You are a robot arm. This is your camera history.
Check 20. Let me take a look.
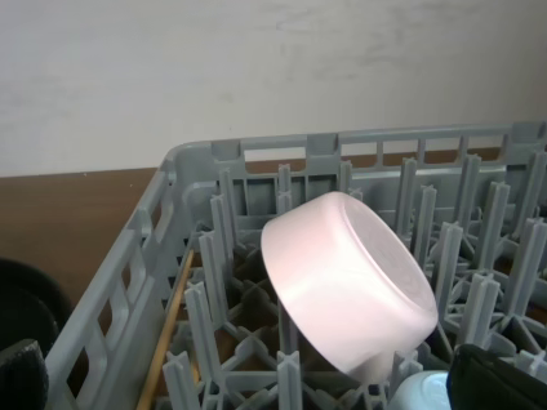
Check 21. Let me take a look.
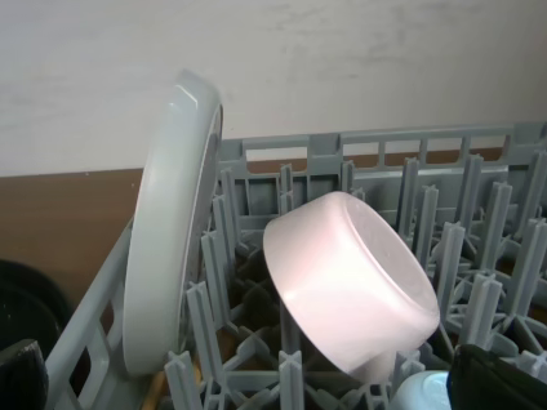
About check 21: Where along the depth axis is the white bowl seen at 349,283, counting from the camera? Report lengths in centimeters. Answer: 21.5
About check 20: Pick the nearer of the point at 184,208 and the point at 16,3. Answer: point at 184,208
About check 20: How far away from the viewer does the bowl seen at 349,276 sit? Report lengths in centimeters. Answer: 21.6
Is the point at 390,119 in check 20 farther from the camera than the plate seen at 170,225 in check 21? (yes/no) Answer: yes
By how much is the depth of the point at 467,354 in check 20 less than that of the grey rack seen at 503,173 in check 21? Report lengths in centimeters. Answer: 33.1
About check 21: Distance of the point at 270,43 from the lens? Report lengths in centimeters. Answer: 56.1
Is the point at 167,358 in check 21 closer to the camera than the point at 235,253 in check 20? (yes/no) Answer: yes
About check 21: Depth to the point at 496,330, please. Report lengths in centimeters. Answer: 30.9
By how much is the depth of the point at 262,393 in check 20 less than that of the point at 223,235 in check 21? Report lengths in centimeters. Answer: 10.4
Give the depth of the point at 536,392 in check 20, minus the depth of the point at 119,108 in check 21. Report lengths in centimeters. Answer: -52.8
